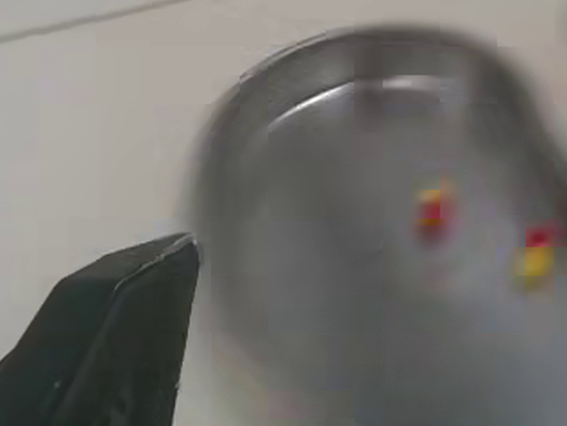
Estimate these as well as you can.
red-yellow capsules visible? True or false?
true
